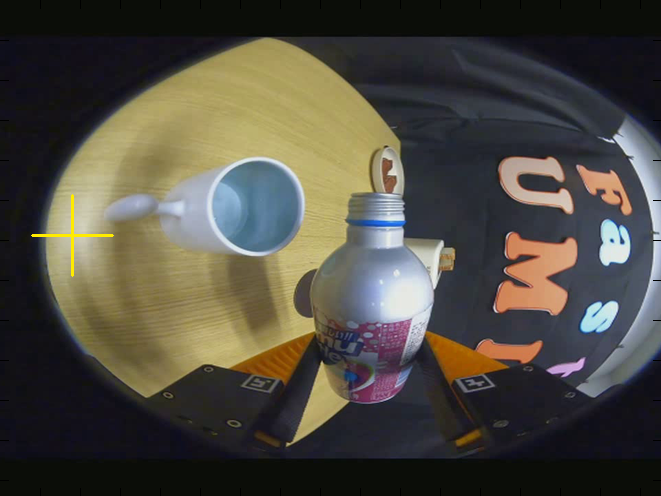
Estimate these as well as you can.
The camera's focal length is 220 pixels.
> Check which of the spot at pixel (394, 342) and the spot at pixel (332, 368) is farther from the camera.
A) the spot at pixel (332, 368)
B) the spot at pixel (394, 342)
A)
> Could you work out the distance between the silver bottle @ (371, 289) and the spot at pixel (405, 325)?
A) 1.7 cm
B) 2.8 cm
B)
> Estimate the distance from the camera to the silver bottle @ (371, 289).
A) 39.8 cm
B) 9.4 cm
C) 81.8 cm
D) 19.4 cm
B)
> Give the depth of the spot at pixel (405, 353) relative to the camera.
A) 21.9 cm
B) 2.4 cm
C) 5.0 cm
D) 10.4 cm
D)
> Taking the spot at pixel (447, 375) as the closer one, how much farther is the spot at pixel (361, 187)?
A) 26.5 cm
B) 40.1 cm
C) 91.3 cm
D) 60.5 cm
B)
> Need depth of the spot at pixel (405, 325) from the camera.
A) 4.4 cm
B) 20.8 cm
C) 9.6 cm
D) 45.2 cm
C)
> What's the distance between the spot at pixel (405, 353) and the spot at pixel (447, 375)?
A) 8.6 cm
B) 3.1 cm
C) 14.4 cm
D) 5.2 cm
B)
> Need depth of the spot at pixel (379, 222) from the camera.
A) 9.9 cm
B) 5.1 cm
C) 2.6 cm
A)
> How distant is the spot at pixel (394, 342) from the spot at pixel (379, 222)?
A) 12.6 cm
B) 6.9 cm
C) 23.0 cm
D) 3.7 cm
B)
